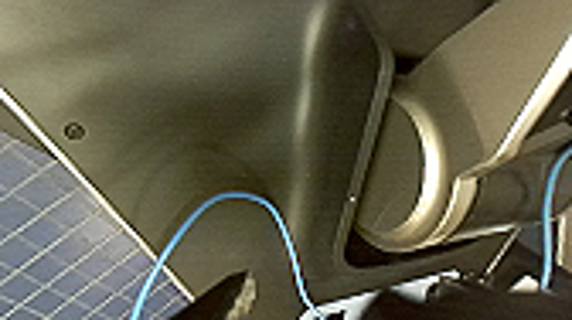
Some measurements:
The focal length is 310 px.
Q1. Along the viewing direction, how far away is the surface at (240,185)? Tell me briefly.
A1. Maybe 21.7 centimeters.

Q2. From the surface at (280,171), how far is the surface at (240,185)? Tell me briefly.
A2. They're about 3.2 centimeters apart.

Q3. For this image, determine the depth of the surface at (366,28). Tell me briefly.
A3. That's 19.2 centimeters.

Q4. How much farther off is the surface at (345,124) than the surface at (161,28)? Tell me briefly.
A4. Roughly 4.0 centimeters farther from the camera.

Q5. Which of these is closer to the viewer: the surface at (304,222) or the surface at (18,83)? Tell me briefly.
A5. The surface at (18,83) is nearer the lens.

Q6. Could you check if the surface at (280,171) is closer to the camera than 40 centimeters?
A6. Yes.

